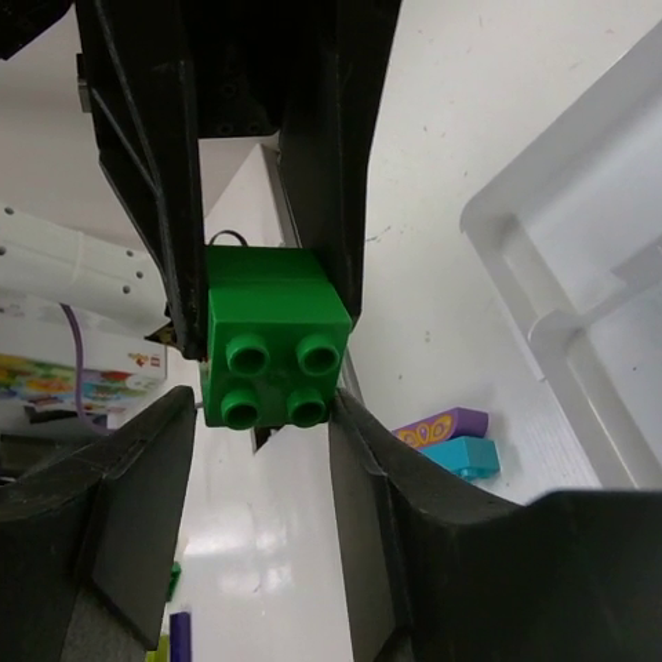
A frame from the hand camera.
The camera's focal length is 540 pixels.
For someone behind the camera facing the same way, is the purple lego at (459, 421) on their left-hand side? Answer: no
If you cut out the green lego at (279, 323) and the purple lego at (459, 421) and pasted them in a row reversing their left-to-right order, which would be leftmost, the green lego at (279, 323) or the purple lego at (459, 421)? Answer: the purple lego
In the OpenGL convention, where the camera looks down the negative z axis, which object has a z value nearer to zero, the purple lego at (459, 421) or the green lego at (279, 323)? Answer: the green lego
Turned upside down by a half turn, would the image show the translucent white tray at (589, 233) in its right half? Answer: no
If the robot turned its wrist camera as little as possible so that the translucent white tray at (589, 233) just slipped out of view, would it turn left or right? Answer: left
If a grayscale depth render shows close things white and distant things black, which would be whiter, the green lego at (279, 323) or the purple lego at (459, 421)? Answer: the green lego
